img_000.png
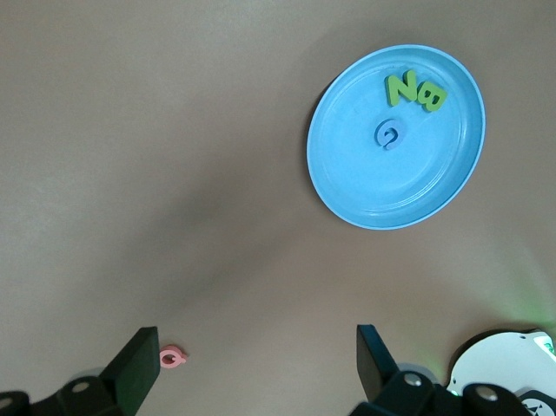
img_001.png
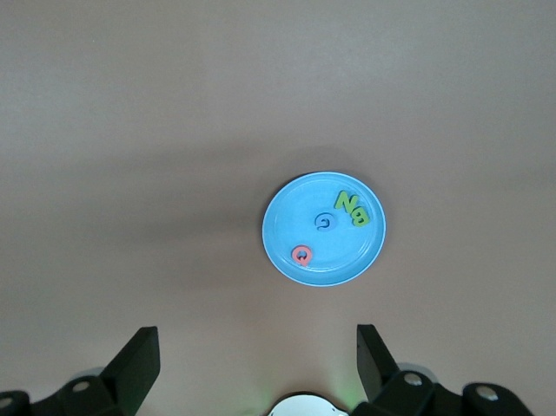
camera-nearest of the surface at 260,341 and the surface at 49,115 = the surface at 49,115
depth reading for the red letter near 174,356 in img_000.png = 45.6 cm
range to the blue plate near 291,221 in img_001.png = 55.2 cm
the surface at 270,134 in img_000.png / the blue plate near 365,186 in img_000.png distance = 12.5 cm
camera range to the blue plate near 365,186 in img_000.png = 39.0 cm
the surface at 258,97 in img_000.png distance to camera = 34.5 cm
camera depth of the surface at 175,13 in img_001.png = 46.3 cm
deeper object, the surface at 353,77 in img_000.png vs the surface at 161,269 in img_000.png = the surface at 161,269 in img_000.png
